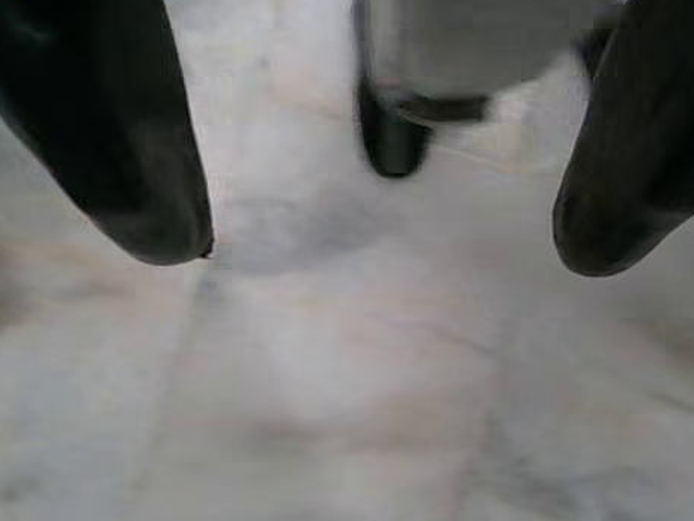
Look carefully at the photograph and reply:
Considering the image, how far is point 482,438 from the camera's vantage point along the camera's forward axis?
1.968 ft

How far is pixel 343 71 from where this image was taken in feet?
1.986

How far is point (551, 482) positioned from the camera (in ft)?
1.961

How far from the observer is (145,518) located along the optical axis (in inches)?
23.25

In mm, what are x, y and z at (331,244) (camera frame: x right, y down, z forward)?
(-15, -15, 618)

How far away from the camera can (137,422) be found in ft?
1.969

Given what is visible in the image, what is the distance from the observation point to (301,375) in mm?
600

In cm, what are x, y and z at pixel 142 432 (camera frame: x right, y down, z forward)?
(-20.5, 17.3, 59.9)

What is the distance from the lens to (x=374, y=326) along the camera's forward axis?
1.980 ft

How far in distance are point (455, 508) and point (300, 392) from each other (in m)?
0.200

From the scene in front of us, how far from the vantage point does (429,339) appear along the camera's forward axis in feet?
1.982

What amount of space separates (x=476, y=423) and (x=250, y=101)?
0.393 m

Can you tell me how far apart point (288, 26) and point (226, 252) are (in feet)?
0.750

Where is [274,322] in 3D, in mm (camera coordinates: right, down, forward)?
(-72, 64, 606)

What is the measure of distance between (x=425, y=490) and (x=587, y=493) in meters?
0.172

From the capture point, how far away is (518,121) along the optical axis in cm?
61.1

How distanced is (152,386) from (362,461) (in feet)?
0.734

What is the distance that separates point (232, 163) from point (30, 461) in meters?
0.357
